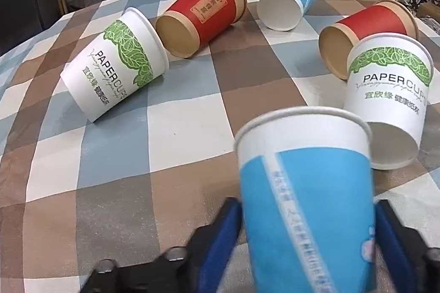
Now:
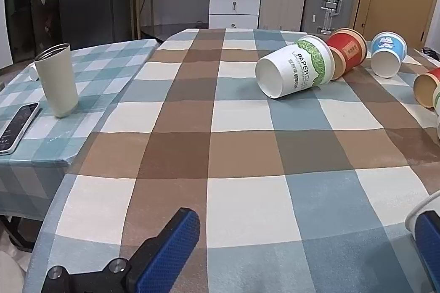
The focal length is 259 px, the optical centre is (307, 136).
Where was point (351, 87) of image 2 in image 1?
[215, 64]
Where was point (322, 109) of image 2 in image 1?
[148, 128]
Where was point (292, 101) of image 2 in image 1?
[113, 121]
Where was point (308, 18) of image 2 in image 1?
out of view
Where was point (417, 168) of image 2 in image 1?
hidden
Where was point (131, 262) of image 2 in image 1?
on the gripper
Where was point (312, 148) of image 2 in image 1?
[113, 220]
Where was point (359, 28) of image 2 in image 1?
out of view
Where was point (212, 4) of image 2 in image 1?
out of view
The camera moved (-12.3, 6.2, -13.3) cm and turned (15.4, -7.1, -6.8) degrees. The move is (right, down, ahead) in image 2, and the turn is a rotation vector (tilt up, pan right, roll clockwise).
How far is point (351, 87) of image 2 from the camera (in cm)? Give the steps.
In image 1: (215, 64)
Lens distortion: too large to triangulate
Depth ≈ 39.1 cm
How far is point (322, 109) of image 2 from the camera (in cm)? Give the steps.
In image 1: (148, 128)
Lens distortion: too large to triangulate
Depth ≈ 32.1 cm
